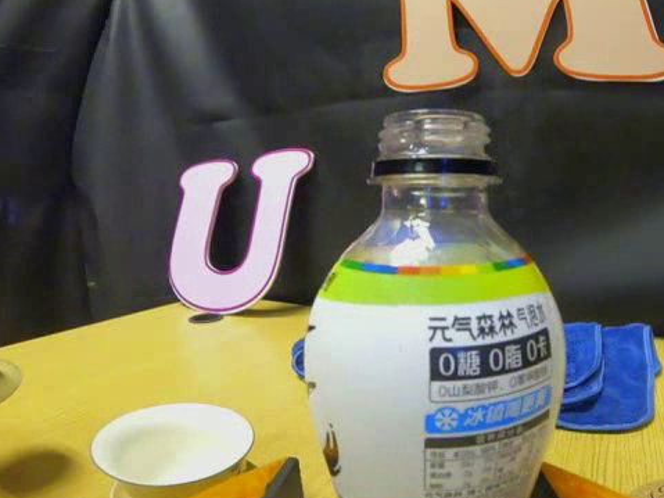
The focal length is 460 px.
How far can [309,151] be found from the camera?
0.73 m

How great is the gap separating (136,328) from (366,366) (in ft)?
2.34

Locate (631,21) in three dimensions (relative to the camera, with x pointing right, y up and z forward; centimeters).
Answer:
(35.1, 33.8, 39.3)

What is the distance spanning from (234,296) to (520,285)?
705 millimetres

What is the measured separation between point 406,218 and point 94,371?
0.54 m

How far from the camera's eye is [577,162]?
0.49 m

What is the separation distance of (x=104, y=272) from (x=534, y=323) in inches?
39.37

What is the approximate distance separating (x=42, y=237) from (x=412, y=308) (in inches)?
39.97

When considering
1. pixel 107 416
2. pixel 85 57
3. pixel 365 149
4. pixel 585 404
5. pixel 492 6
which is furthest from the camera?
pixel 85 57

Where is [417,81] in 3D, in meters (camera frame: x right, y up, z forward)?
(0.105, 0.256, 0.547)

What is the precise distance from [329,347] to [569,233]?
52.8 cm

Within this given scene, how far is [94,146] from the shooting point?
0.88 meters

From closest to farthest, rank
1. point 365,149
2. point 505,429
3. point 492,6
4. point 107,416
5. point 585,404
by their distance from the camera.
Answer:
point 505,429 → point 585,404 → point 107,416 → point 492,6 → point 365,149

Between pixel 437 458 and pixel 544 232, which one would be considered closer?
pixel 437 458

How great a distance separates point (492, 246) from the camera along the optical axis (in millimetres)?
91

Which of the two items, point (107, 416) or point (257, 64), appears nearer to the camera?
point (107, 416)

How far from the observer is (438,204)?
9.6 centimetres

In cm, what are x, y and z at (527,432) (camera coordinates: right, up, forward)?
(4.1, -4.5, 8.1)

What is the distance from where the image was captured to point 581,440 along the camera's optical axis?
274 mm

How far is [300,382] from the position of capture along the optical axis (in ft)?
1.50

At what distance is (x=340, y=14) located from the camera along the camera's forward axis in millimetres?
617

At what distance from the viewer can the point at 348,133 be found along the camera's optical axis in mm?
673

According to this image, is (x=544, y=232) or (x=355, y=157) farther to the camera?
(x=355, y=157)
